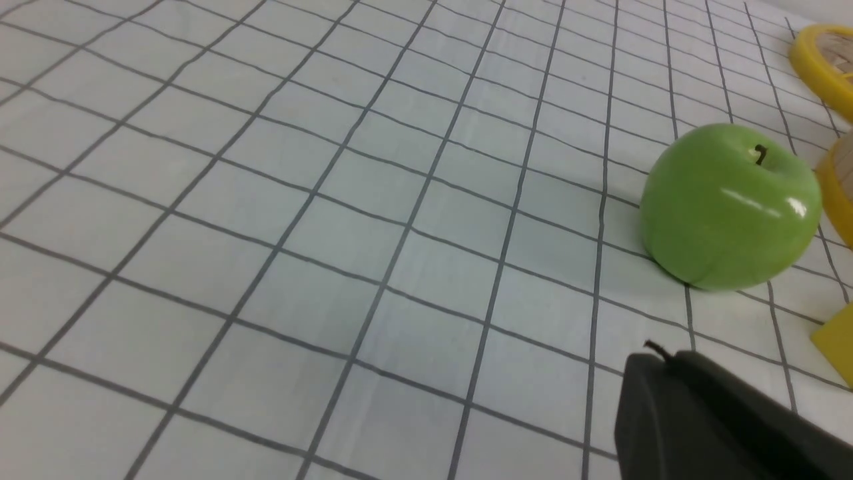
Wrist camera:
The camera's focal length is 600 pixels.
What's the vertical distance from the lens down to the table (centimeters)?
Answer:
20.2 centimeters.
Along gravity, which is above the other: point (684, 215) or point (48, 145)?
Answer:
Point (684, 215).
